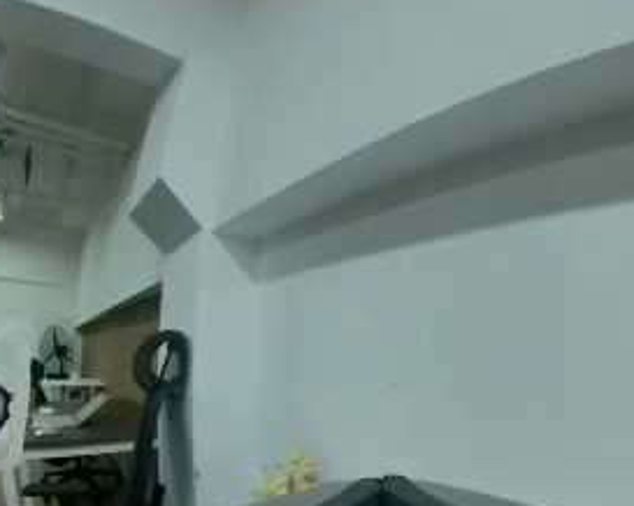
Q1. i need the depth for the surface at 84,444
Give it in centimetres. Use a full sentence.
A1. The range from the camera to the surface at 84,444 is 115.7 cm.

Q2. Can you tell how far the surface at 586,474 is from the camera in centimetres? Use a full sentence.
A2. In this image, the depth of the surface at 586,474 is roughly 35.4 cm.

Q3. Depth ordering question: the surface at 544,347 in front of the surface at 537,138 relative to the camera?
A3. yes

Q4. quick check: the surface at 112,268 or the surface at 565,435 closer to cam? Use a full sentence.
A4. When the surface at 112,268 and the surface at 565,435 are compared by distance to the camera, the closer is the surface at 565,435.

